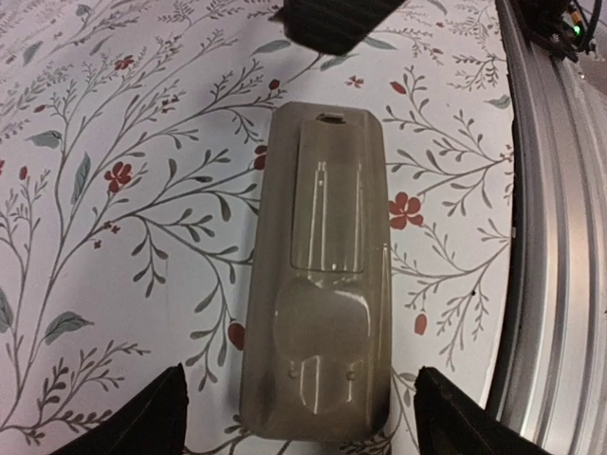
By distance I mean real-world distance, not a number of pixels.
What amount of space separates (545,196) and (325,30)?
160 millimetres

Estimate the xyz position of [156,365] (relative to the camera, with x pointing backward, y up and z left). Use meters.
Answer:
(-0.104, -0.053, 0.053)

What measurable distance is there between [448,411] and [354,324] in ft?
0.127

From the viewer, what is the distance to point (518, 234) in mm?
139

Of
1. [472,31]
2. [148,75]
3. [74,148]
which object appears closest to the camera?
[74,148]

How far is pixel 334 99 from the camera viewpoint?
160mm

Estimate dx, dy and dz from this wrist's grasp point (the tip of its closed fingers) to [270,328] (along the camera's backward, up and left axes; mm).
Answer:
(-1, 20, 9)

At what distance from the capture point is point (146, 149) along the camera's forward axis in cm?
14.1

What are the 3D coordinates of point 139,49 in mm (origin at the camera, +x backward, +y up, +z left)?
(-171, 112, 104)

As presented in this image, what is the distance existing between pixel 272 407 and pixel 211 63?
0.173m

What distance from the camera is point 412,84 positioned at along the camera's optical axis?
6.75 inches

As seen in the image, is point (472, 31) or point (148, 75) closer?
point (148, 75)

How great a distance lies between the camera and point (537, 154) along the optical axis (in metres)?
0.161

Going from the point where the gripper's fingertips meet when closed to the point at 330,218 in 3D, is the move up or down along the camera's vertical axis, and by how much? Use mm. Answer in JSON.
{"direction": "up", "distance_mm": 53}

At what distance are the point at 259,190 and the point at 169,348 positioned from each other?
0.074 m

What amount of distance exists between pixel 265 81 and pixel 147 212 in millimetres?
92

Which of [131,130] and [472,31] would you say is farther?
[472,31]

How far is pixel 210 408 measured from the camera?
0.328 feet

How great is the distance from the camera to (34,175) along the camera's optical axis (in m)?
0.131

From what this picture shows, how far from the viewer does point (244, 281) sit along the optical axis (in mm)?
120

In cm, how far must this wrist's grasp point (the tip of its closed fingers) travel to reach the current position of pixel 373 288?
3.9

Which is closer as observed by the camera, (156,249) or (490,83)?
(156,249)

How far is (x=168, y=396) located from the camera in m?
0.078

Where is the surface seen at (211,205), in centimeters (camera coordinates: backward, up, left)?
(-13.1, 0.7, 3.7)

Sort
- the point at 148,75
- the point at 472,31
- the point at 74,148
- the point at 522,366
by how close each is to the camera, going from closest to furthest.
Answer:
the point at 522,366 → the point at 74,148 → the point at 148,75 → the point at 472,31

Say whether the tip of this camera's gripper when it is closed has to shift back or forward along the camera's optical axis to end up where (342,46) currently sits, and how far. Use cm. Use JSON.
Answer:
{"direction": "back", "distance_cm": 2.5}

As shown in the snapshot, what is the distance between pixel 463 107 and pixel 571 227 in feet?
0.317
